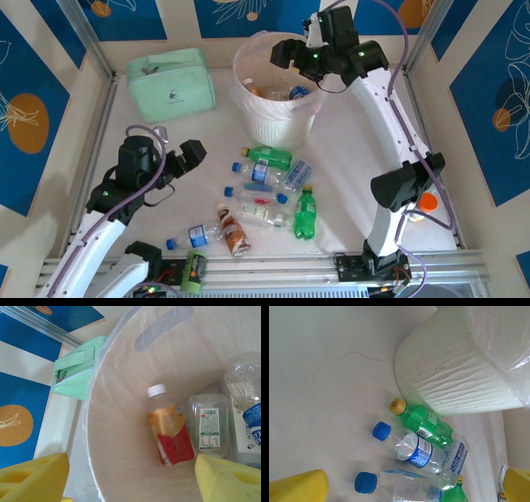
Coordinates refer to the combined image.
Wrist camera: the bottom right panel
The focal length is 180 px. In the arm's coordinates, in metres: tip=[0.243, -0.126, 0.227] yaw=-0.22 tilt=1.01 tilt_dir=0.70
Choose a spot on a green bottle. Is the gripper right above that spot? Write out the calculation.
Green bottle: at (425, 422)
Spot straight below the gripper: (308, 471)
Error right in the image ≈ 0.175 m
Error up in the image ≈ 0.086 m
Image right, in the arm's axes = (cos(yaw), sin(yaw)) = (cos(-0.22), sin(-0.22)) = (0.976, -0.218)
Image up, in the arm's axes = (-sin(yaw), cos(yaw)) = (0.218, 0.976)
Move = error right * image right + error up * image up = 0.175 * (0.976, -0.218) + 0.086 * (0.218, 0.976) = (0.190, 0.046) m
Goal = tip + move = (0.243, -0.126) + (0.190, 0.046) = (0.433, -0.080) m
Distance to move = sqrt(0.190^2 + 0.046^2) = 0.195 m
Lined up (within 0.02 m)? 0.195 >= 0.02, so no
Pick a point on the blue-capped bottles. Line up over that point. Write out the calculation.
Blue-capped bottles: at (411, 449)
Spot straight below the gripper: (308, 471)
Error right in the image ≈ 0.146 m
Error up in the image ≈ 0.035 m
Image right, in the arm's axes = (cos(yaw), sin(yaw)) = (cos(-0.22), sin(-0.22)) = (0.976, -0.218)
Image up, in the arm's axes = (-sin(yaw), cos(yaw)) = (0.218, 0.976)
Move = error right * image right + error up * image up = 0.146 * (0.976, -0.218) + 0.035 * (0.218, 0.976) = (0.150, 0.002) m
Goal = tip + move = (0.243, -0.126) + (0.150, 0.002) = (0.393, -0.124) m
Distance to move = sqrt(0.150^2 + 0.002^2) = 0.150 m
Lined up before moving (within 0.02 m)? 0.150 >= 0.02, so no
